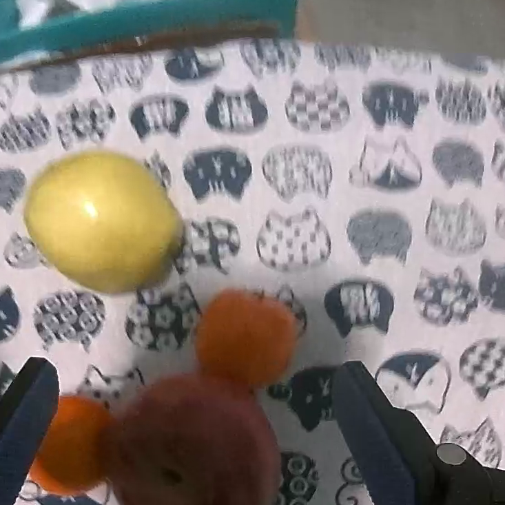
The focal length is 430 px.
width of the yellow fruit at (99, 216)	7.9 cm
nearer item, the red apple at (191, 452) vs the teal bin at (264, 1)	the red apple
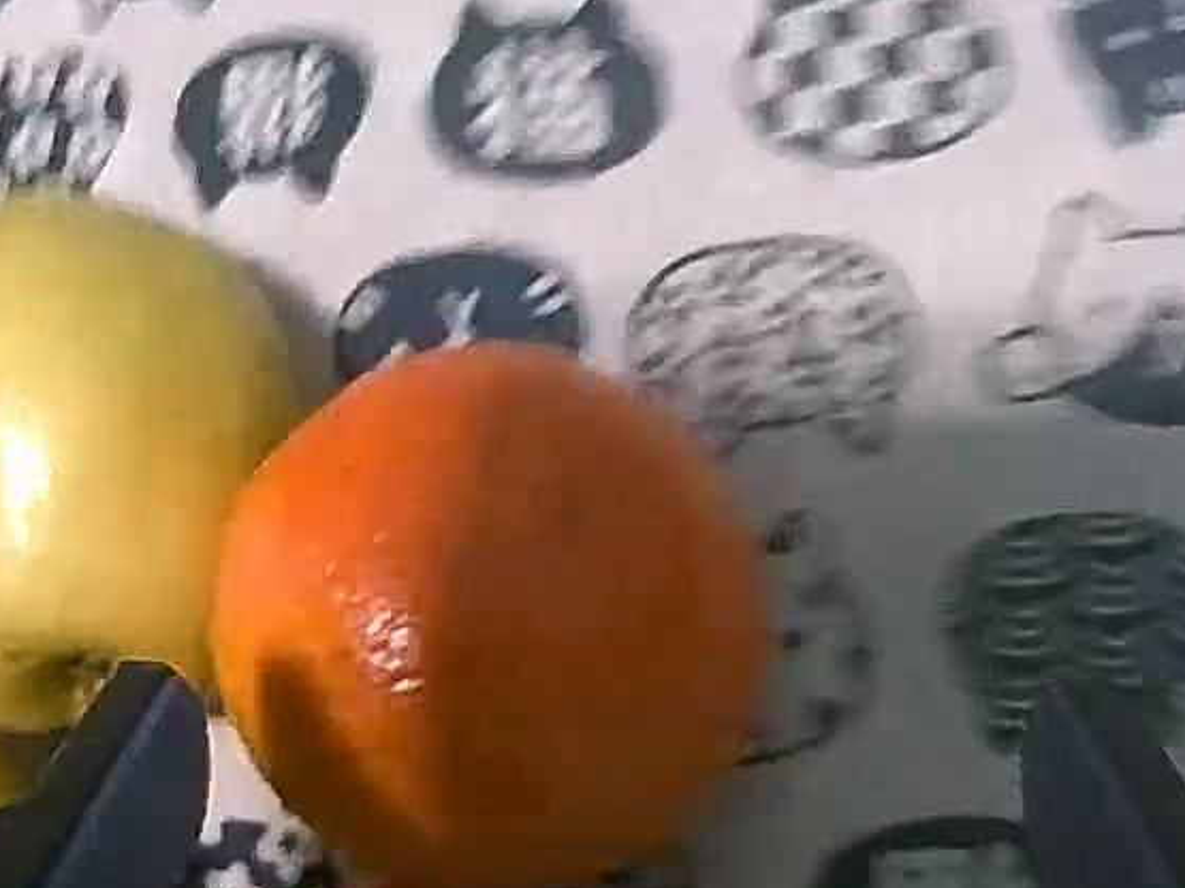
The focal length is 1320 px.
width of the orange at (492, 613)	6.3 cm
